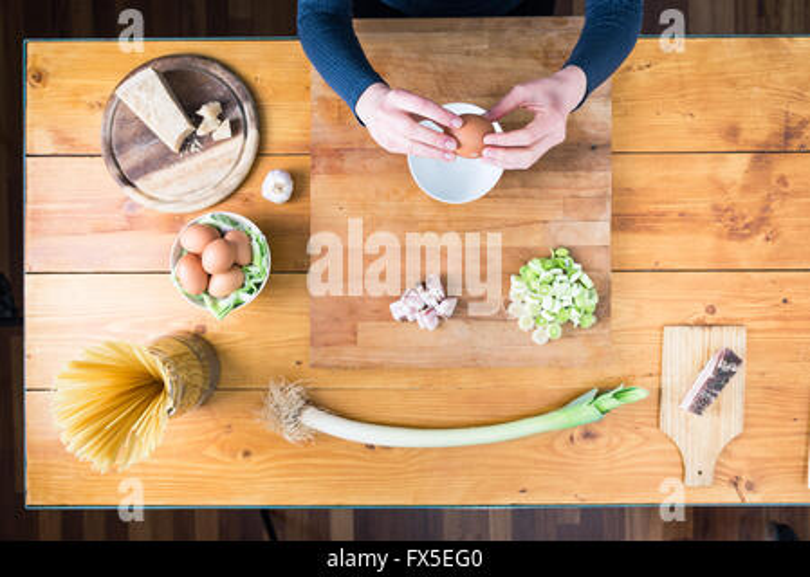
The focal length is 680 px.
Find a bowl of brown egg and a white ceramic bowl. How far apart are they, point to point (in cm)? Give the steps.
Bowl of brown egg: at (220, 262), depth ≈ 94.3 cm
White ceramic bowl: at (246, 226), depth ≈ 98.9 cm
Offset across the image ≈ 5.9 cm
Depth offset = 98.9 − 94.3 = 4.6 cm
Total distance = √(offset across the image² + depth offset²) = √(5.9² + 4.6²) = 7.5 cm
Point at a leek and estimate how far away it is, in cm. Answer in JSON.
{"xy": [325, 422], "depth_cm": 104.7}
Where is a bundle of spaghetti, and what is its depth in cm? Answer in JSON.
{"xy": [112, 406], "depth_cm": 89.7}
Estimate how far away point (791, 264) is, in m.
1.081
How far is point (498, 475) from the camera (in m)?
1.086
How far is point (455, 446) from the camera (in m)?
1.069
